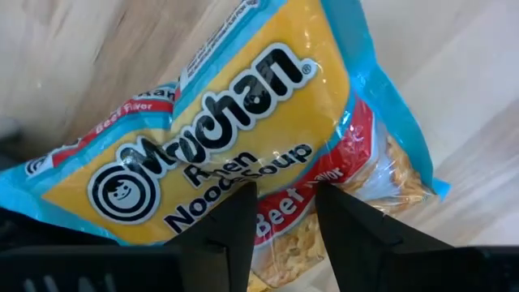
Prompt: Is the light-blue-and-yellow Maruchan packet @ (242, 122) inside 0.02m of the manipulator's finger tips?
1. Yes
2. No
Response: 2

